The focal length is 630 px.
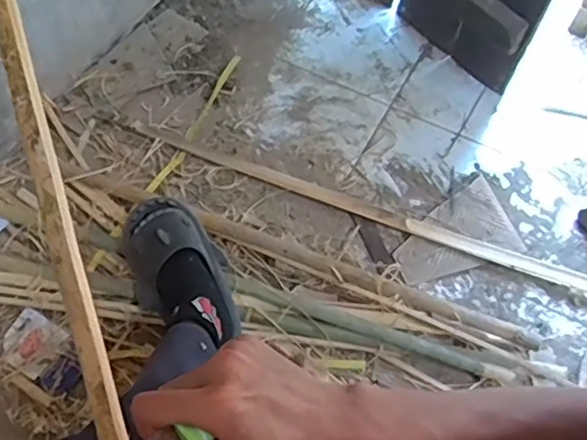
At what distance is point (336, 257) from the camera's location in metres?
1.148

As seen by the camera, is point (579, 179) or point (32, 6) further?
point (579, 179)

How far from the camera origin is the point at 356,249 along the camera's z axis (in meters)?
1.169

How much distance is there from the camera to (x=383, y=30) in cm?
155.0

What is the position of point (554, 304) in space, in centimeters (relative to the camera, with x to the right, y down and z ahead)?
(48.1, 15.5, 115.9)

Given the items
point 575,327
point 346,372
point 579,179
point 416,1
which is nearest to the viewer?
point 346,372

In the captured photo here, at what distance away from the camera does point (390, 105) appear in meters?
1.395

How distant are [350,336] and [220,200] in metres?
0.370

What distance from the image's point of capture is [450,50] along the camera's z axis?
149.7 centimetres

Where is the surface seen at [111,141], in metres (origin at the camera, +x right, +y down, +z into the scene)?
(-0.369, -0.159, 1.261)

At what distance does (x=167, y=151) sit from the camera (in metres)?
1.261

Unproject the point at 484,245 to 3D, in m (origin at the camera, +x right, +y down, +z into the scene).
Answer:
(0.366, 0.048, 1.201)

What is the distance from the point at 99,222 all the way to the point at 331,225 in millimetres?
436

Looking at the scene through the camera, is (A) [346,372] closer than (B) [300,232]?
Yes

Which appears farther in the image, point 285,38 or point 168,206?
point 285,38

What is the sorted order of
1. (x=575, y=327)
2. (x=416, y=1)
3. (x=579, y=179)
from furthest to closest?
(x=416, y=1)
(x=579, y=179)
(x=575, y=327)

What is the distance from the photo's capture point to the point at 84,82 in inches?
53.11

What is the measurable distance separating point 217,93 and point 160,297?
54.9 centimetres

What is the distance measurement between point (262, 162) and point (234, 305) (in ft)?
1.144

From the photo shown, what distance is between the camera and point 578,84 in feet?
5.050

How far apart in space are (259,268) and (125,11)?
73.6 centimetres

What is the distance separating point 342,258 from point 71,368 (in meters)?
0.504

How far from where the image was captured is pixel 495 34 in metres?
1.337
